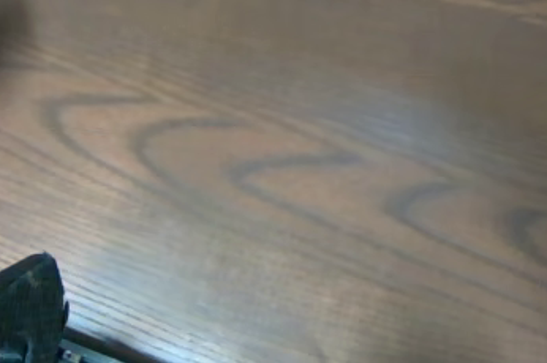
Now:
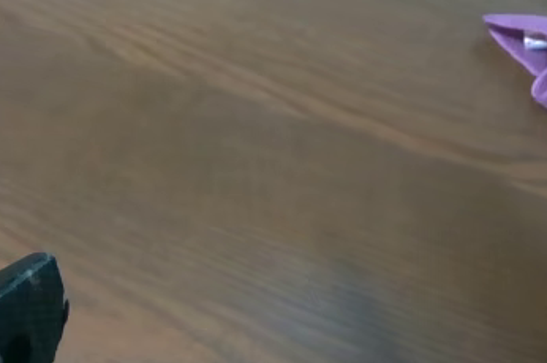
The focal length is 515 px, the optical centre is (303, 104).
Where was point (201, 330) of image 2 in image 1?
[315, 134]
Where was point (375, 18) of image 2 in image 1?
out of view
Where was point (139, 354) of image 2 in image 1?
[282, 150]
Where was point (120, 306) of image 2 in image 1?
[265, 125]
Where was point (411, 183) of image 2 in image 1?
[448, 27]
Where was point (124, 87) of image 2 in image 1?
out of view
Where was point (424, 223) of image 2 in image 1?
[457, 55]
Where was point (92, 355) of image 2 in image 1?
[255, 152]
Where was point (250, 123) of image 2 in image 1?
out of view
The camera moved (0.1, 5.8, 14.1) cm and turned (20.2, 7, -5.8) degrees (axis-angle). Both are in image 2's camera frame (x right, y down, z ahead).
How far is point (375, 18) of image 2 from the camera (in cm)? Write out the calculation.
In image 1: out of view, so can't triangulate
Estimated depth ~ 48.7 cm
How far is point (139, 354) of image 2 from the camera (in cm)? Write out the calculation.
In image 1: (282, 150)
Lens distortion: small
Corrected for the turn = (282, 150) rotated by (-20.2, -7, 5.8) degrees = (197, 343)
Shift in x = 197 - 139 = 58 px
Pixels from centre = 197 - 303 = -106 px
Depth = (focal length * move right - pixels from centre * move ahead) / shift = (515 * 0.1 - (-106) * 14.1) / 58 = (51.5 - (-1494.6)) / 58 = 1546.1 / 58 = 26.7 cm
